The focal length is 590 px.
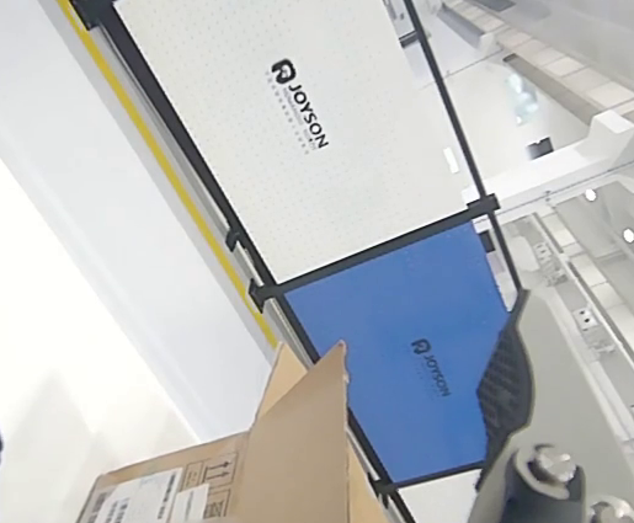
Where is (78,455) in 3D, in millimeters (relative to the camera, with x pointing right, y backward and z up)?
(-211, -497, -175)

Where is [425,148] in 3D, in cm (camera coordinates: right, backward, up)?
(45.7, -264.3, 48.6)

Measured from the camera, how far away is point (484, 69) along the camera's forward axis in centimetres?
601.1

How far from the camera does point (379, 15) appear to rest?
92.12 inches

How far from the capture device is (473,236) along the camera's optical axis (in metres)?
2.858

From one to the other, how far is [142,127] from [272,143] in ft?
1.893

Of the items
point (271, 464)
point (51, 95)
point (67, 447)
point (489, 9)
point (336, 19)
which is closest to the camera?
point (271, 464)

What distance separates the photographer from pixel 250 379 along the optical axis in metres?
2.617

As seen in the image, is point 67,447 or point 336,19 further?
point 336,19

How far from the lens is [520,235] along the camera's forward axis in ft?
21.064

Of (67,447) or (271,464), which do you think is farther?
(67,447)

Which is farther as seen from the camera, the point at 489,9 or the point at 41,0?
the point at 489,9

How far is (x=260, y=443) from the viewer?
43.6 centimetres

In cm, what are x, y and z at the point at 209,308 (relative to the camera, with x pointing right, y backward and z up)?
(-44.8, -246.6, -19.8)

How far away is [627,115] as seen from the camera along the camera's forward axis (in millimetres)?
5712

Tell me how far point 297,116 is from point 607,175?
4.149 meters

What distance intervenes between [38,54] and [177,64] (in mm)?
662

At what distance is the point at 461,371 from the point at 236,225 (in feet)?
4.680

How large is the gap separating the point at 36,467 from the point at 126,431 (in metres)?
0.134

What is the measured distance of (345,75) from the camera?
8.098 feet

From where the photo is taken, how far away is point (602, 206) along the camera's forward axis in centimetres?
658.6

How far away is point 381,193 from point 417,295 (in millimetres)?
593

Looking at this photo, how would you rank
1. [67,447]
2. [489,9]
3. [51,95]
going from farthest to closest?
[489,9]
[51,95]
[67,447]
